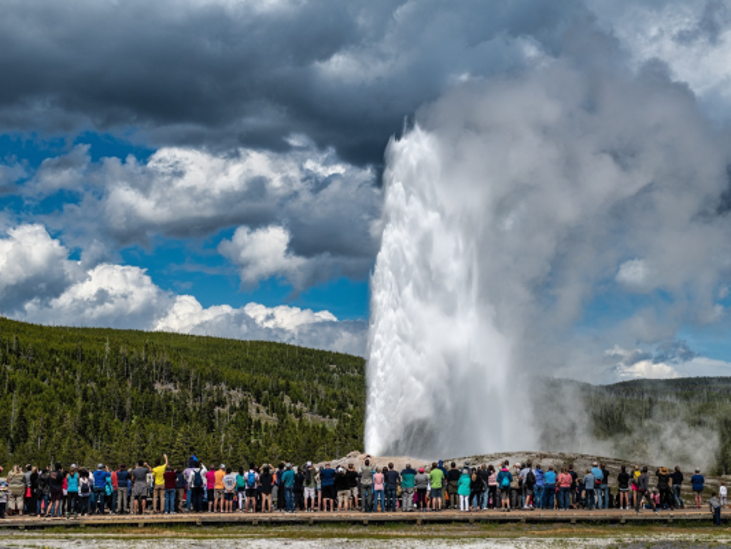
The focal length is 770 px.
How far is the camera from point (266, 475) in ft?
79.4

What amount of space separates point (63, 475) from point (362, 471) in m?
9.38

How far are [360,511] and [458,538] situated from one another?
5.78 m

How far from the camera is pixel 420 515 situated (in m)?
22.6

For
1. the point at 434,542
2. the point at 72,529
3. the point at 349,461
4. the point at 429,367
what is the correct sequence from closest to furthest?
the point at 434,542
the point at 72,529
the point at 349,461
the point at 429,367

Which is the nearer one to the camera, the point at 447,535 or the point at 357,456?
the point at 447,535

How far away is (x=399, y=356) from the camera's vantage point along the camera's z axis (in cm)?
4225

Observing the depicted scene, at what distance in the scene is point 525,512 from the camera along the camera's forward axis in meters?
23.2

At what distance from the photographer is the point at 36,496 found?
78.7 feet

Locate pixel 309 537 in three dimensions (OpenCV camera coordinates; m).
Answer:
(-1.48, 6.94, 20.26)

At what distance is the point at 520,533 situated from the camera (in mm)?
20731

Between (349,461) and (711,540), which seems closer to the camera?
(711,540)

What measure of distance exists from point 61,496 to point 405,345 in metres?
22.3

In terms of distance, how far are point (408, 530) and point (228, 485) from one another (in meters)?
6.33

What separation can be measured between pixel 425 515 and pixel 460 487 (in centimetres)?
163

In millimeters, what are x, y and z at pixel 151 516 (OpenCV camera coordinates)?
(-6299, 7142, 22674)

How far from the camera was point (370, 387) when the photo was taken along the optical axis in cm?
4225

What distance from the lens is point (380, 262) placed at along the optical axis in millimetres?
45336

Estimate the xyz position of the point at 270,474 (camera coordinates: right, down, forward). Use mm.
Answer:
(-3018, 6382, 24515)

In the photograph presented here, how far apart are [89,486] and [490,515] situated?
40.0ft

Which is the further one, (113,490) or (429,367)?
(429,367)

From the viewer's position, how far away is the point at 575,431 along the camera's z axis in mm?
74624

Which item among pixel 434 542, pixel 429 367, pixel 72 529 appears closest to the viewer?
pixel 434 542
